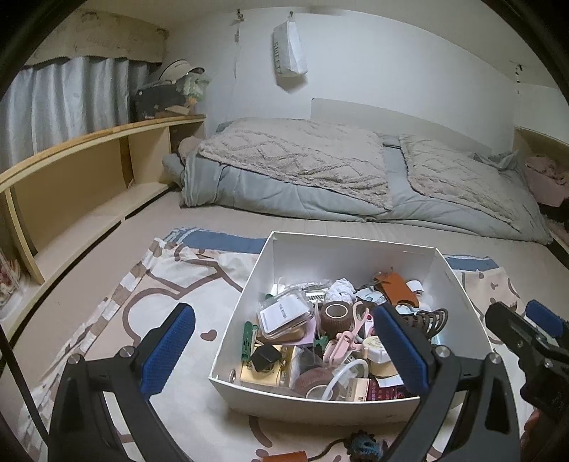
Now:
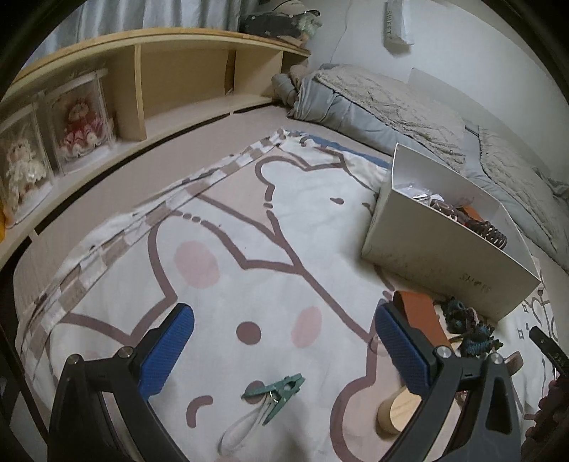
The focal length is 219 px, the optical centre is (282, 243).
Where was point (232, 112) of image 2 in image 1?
[123, 219]
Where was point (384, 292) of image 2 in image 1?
[258, 451]
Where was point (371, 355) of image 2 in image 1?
out of view
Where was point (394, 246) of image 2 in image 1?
[255, 409]
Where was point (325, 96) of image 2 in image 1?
[212, 172]
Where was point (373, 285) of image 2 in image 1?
[245, 445]
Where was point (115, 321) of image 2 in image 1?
out of view
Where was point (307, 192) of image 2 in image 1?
hidden
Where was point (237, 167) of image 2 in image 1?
[105, 322]
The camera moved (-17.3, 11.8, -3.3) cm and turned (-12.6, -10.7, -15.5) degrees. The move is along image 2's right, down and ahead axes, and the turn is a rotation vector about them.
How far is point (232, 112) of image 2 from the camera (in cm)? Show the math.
Match in image 1: (123, 219)
Lens distortion: too large to triangulate
Depth ≈ 63.5 cm
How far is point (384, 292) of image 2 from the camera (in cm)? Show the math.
Match in image 1: (258, 451)
Lens distortion: too large to triangulate
Depth ≈ 24.4 cm
